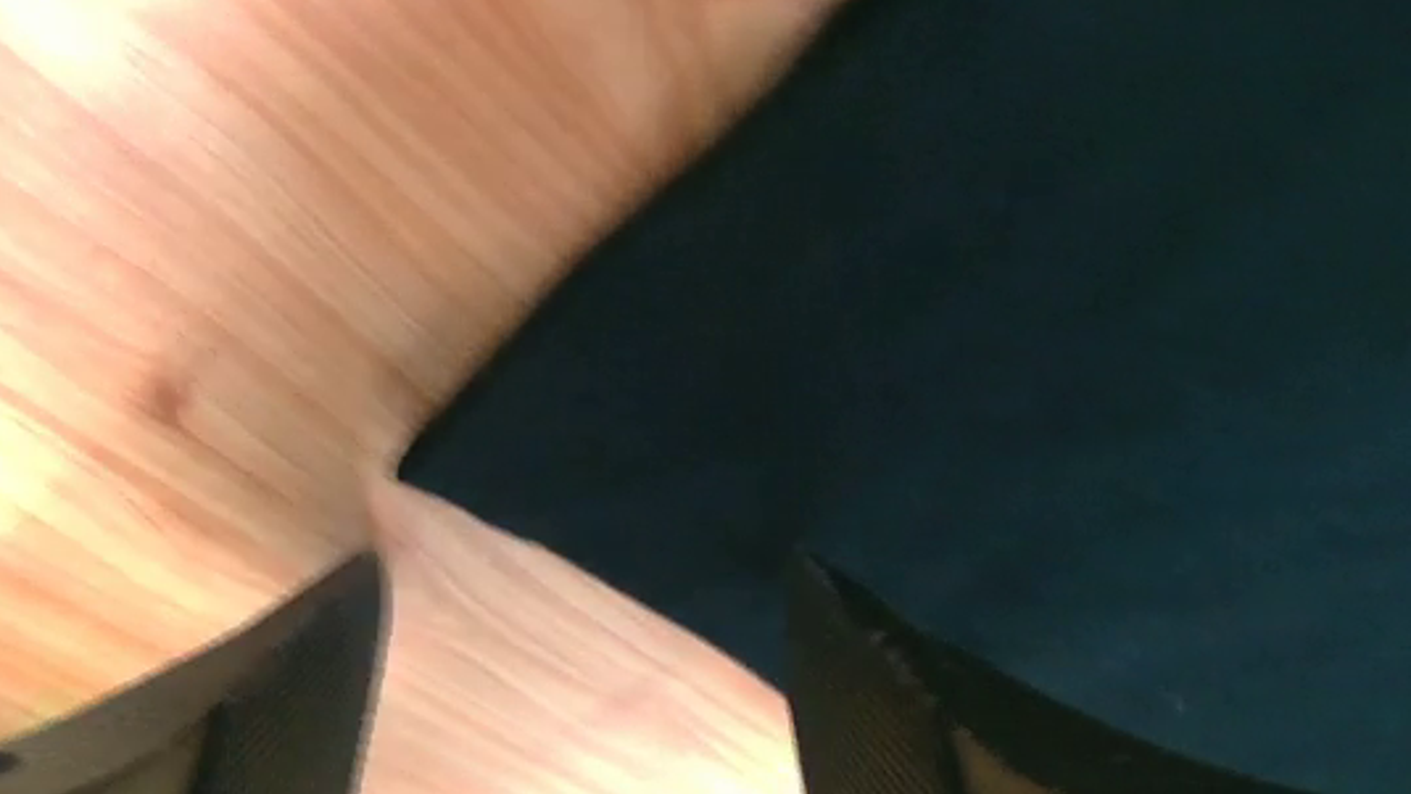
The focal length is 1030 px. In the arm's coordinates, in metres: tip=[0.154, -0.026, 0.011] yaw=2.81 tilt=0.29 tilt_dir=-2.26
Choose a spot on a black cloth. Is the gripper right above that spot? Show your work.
Black cloth: pixel (1021, 323)
Going straight down, the gripper lands at: (574, 567)
Offset right in the picture: about 0.058 m
Offset up in the picture: about 0.039 m
Picture right, in the arm's axes = (cos(yaw), sin(yaw)) = (cos(2.81), sin(2.81)) = (-0.946, 0.326)
Picture up, in the arm's axes = (-sin(yaw), cos(yaw)) = (-0.326, -0.946)
Move = offset right * picture right + offset up * picture up = 0.058 * (-0.946, 0.326) + 0.039 * (-0.326, -0.946) = (-0.068, -0.018) m
Goal = tip + move = (0.154, -0.026) + (-0.068, -0.018) = (0.086, -0.044) m
Distance to move = sqrt((-0.068)^2 + (-0.018)^2) = 0.070 m
Lined up (within 0.02 m)? 0.070 >= 0.02, so no
